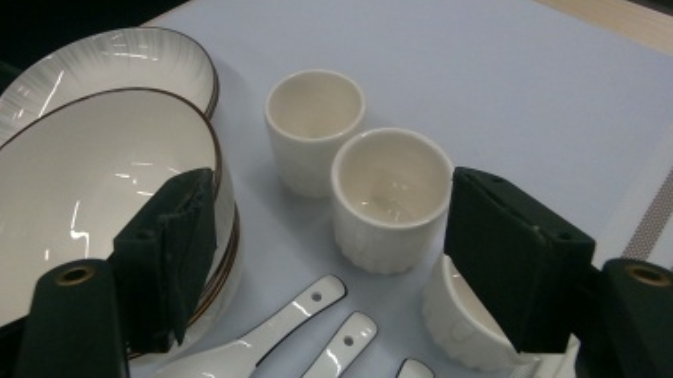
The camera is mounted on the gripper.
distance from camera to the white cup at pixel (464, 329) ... 16.5 cm
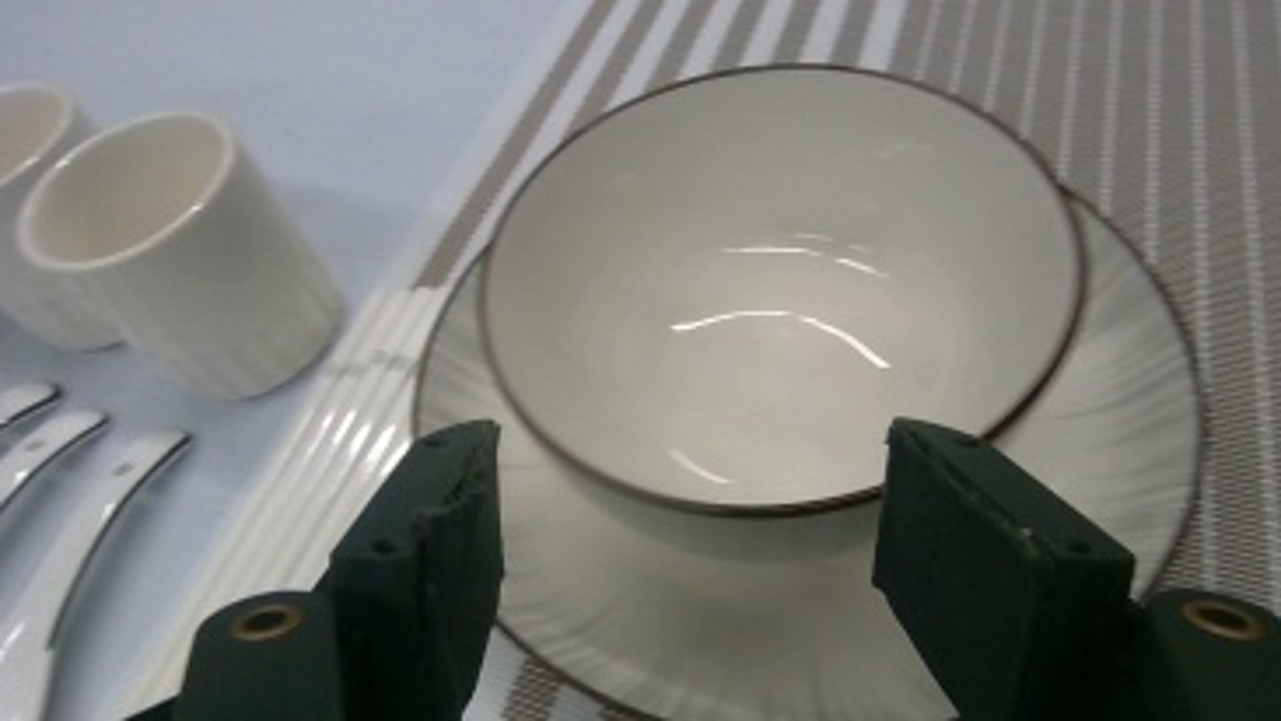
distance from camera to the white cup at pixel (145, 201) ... 23.5 cm
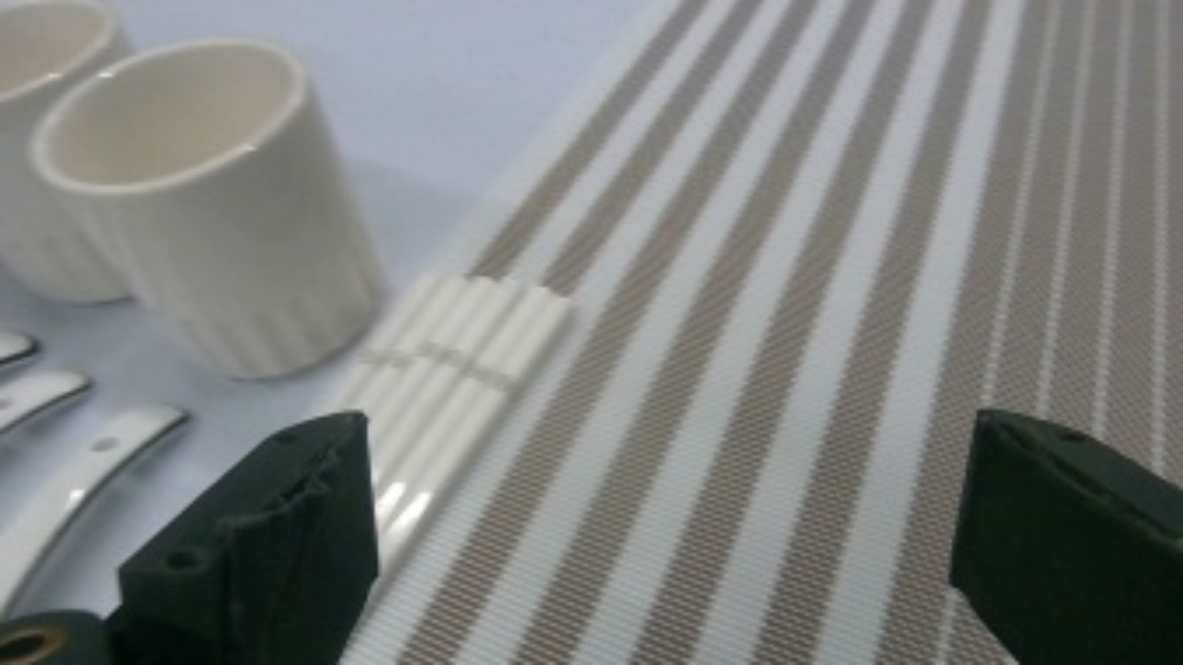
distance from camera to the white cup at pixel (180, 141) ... 20.3 cm
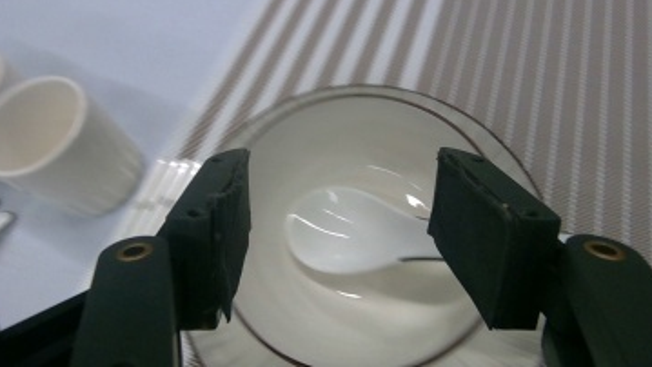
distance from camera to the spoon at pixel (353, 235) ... 18.8 cm
